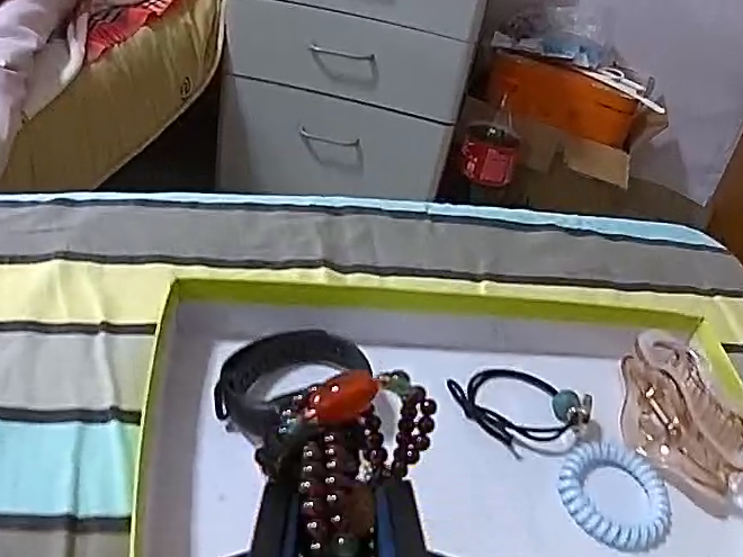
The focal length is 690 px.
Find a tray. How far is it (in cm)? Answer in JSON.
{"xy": [490, 506], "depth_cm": 27.1}
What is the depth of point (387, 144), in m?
1.083
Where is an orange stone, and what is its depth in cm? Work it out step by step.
Location: (340, 401)
Endpoints: (310, 419), (376, 378)
Span in pixels = √((376 - 310)² + (419 - 378)²) = 78 px
True span ≈ 1.4 cm
Distance from the camera = focal length × true span / span in pixels = 690 × 1.4 / 78 = 12.4 cm
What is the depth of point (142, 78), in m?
0.880
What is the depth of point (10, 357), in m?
0.290
